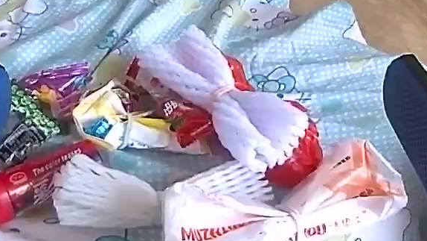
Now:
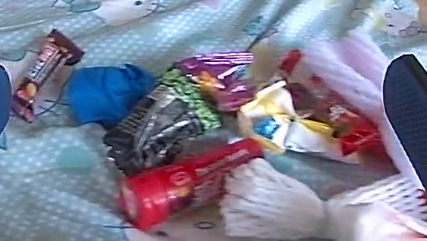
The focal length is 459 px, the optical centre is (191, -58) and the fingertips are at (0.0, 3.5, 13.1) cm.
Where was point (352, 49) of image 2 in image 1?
[186, 47]
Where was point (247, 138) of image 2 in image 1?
[83, 139]
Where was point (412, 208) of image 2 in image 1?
[253, 190]
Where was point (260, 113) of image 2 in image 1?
[93, 116]
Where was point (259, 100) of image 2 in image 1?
[90, 104]
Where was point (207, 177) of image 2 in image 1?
[44, 176]
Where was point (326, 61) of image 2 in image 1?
[158, 61]
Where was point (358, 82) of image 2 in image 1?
[186, 77]
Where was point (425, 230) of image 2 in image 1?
[261, 210]
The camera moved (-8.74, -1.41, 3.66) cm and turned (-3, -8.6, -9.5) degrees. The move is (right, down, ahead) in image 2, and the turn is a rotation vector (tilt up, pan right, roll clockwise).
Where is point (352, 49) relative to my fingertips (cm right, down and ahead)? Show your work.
Match in image 1: (186, 47)
Lens distortion: too large to triangulate
Estimated depth ≈ 33.7 cm
Right of the camera ≈ 12.6 cm
Down from the camera ≈ 8.3 cm
From the fingertips = (right, down, depth) - fingertips = (12.6, 8.3, 33.7) - (0.0, 3.5, 13.1) = (12.6, 4.8, 20.6) cm
Between the fingers? no
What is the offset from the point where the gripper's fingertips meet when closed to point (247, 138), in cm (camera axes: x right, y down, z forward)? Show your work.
Match in image 1: (83, 139)
Lens distortion: too large to triangulate
Estimated depth ≈ 27.7 cm
Right of the camera ≈ 3.6 cm
Down from the camera ≈ 12.7 cm
From the fingertips = (right, down, depth) - fingertips = (3.6, 12.7, 27.7) - (0.0, 3.5, 13.1) = (3.6, 9.2, 14.6) cm
Between the fingers? no
